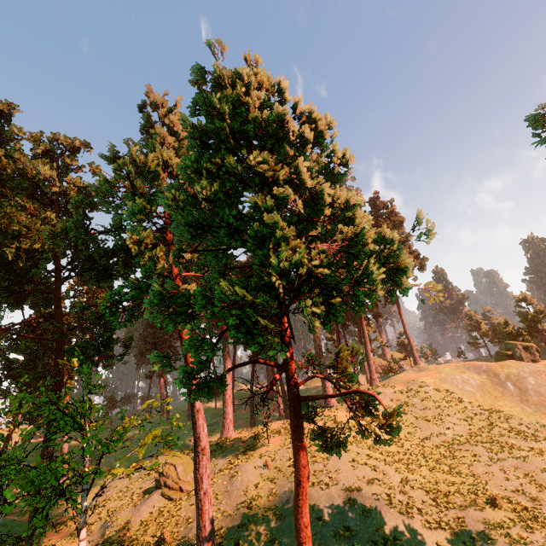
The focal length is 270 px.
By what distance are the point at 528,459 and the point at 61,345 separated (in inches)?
1505

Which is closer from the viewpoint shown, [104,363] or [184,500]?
[184,500]

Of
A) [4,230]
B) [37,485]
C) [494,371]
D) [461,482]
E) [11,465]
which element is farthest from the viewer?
[494,371]

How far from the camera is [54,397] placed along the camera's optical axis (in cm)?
1473

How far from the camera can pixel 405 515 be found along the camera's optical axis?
54.4 ft

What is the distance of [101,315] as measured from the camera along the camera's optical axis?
2234cm

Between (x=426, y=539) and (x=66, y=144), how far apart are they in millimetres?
42843

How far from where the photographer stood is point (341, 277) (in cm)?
922

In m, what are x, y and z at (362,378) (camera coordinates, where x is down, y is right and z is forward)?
(22.60, 19.12, 58.56)

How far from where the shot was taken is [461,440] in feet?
80.1

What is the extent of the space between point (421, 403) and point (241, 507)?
2171cm

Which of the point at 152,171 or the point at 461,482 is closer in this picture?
the point at 152,171

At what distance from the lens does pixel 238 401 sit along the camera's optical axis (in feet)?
188

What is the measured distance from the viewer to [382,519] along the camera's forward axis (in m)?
16.1

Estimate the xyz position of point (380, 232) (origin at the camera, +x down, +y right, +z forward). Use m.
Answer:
(-1.06, 2.83, 7.15)

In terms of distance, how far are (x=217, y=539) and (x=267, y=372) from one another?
1720 inches

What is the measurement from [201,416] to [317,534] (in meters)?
9.05

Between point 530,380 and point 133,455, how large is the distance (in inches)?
2074

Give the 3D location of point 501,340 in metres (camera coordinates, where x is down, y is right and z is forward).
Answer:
(13.28, 44.67, 53.44)

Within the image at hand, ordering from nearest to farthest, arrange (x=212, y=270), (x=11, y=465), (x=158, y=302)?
(x=158, y=302) → (x=212, y=270) → (x=11, y=465)

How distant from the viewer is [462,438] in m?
24.7

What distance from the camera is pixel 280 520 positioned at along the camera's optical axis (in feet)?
54.1
